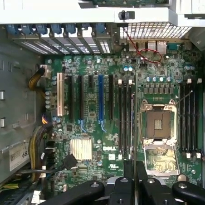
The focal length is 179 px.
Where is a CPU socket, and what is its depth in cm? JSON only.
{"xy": [158, 125], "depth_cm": 36.6}
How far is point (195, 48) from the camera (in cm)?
36.2
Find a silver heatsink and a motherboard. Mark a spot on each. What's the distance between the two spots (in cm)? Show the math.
Silver heatsink: at (79, 149), depth ≈ 36.3 cm
Motherboard: at (156, 65), depth ≈ 36.4 cm
Gap across the image ≈ 23.1 cm
Depth gap = 36.4 - 36.3 = 0.1 cm
Distance = sqrt(gap across the image^2 + depth gap^2) = sqrt(23.1^2 + 0.1^2) = 23.1 cm
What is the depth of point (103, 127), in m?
0.36
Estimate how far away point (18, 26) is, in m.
0.25
